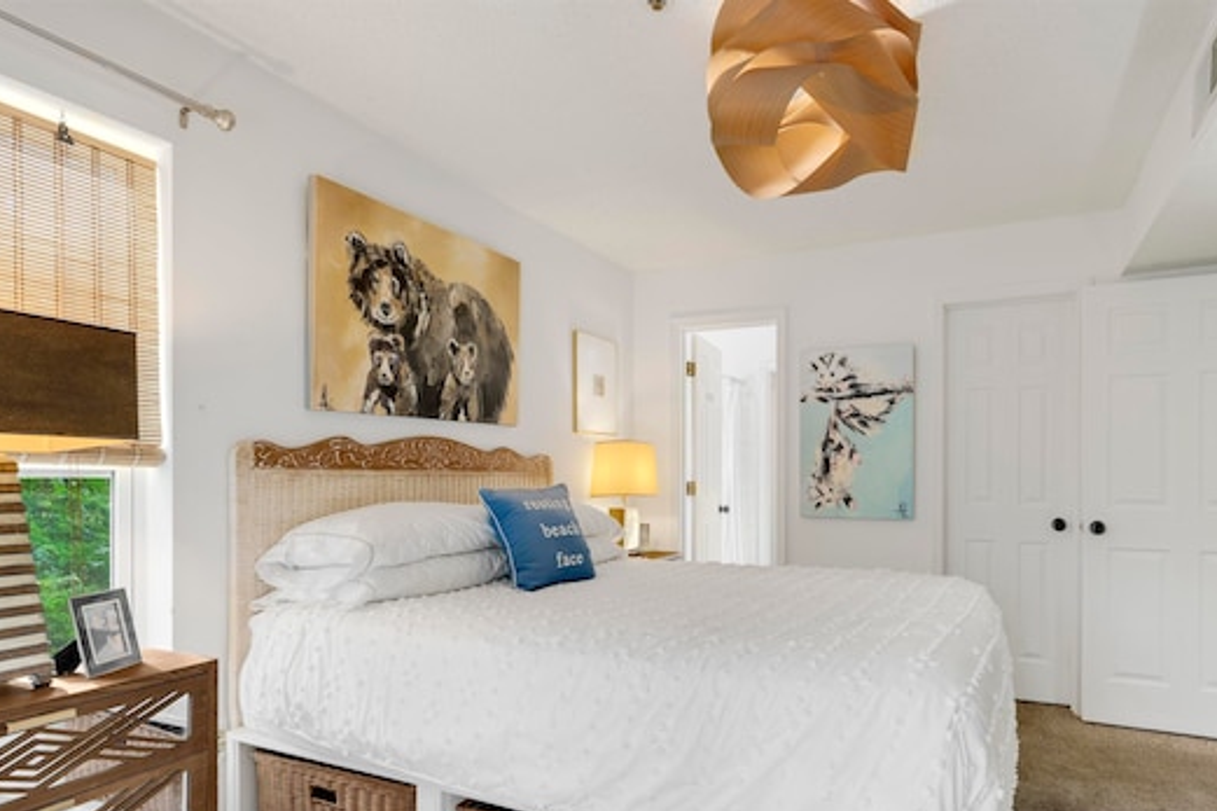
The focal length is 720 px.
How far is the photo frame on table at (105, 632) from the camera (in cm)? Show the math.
Edge pixels: (97, 592), (115, 672)
True span: about 18.4 cm
Span in the image = sqrt((115 - 97)^2 + (672 - 592)^2) = 82 px
Distance = focal length * true span / span in the image = 720 * 18.4 / 82 = 161.6 cm
